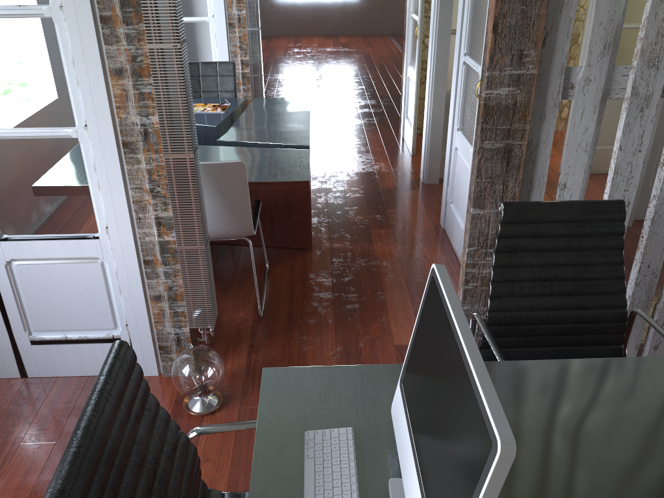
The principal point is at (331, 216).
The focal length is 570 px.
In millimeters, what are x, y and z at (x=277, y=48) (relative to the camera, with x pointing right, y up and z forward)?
(-955, 2973, 10123)

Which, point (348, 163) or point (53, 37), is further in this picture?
point (348, 163)

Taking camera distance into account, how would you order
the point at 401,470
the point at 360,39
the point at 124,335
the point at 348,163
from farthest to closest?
the point at 360,39 > the point at 348,163 > the point at 124,335 > the point at 401,470

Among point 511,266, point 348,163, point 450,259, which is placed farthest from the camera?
point 348,163

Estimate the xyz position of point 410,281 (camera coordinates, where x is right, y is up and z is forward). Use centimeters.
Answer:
(46, -38, 335)

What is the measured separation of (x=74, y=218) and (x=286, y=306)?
1.24 meters

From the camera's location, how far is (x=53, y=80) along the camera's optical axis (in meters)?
2.07

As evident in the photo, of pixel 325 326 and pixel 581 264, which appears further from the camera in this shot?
pixel 325 326

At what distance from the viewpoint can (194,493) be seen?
143cm

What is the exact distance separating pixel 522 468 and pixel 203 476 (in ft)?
4.32

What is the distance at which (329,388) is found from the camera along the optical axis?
1541mm

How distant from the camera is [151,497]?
4.02 feet

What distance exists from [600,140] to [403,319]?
8.92 ft

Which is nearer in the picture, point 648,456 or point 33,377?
point 648,456

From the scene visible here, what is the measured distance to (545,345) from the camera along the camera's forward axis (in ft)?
6.64

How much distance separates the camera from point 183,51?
2.01 m

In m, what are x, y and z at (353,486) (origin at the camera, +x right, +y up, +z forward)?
(0.05, -0.59, 1.25)

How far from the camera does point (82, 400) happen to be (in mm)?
2516

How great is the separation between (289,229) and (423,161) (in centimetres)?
148

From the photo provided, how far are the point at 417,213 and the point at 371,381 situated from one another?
2682mm

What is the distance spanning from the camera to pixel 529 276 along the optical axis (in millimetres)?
1952

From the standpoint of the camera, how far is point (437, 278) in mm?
1147

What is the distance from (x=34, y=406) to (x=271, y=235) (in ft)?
5.43
